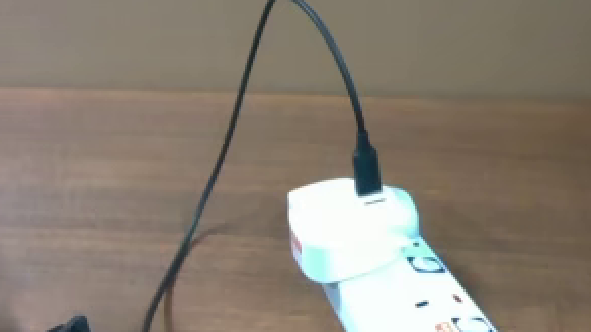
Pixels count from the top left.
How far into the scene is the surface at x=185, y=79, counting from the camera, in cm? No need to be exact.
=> 69 cm
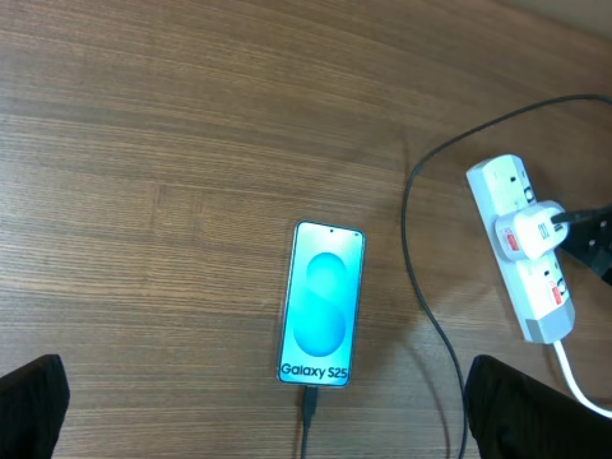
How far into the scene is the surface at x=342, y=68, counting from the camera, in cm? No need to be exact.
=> 43 cm
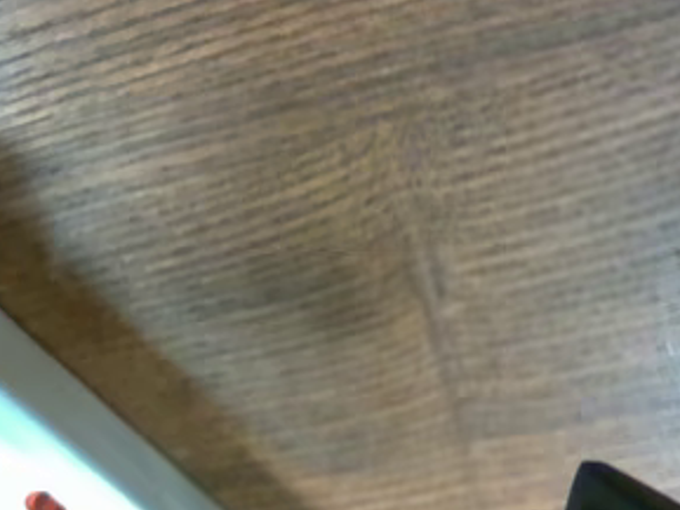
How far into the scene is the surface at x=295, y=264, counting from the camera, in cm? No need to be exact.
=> 12 cm
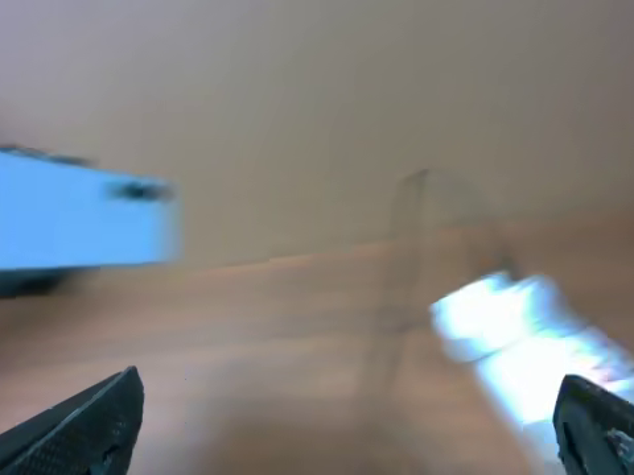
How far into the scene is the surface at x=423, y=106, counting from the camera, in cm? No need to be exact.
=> 58 cm
